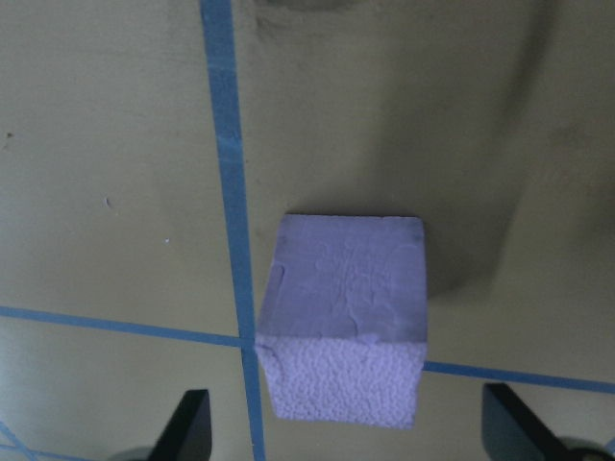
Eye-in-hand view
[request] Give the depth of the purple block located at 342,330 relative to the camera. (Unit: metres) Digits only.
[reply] 0.142
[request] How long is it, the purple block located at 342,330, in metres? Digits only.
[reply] 0.080
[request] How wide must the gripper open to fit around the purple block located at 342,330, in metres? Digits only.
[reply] 0.054
